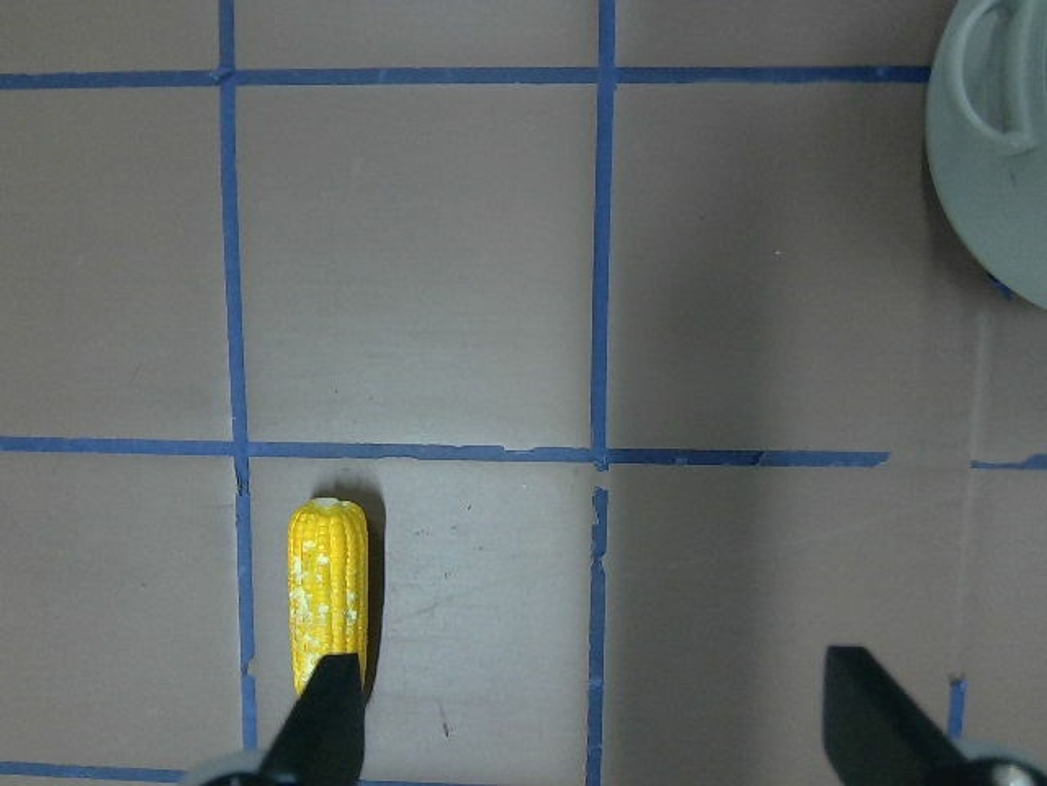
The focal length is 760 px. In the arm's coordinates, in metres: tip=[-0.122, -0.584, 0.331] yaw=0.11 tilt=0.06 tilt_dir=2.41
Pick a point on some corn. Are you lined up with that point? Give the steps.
Corn: at (329, 528)
Where the gripper would land: (572, 449)
Offset right in the picture ≈ -0.149 m
Offset up in the picture ≈ -0.040 m
Picture right, in the arm's axes = (cos(yaw), sin(yaw)) = (cos(0.11), sin(0.11)) = (0.994, 0.110)
Picture up, in the arm's axes = (-sin(yaw), cos(yaw)) = (-0.110, 0.994)
Move = offset right × picture right + offset up × picture up = -0.149 × (0.994, 0.110) + (-0.040) × (-0.110, 0.994) = (-0.144, -0.056) m
Target = tip + move = (-0.122, -0.584) + (-0.144, -0.056) = (-0.266, -0.640) m
Length of the move = √((-0.144)² + (-0.056)²) = 0.155 m
Lined up (within 0.02 m)? 0.155 ≥ 0.02, so no
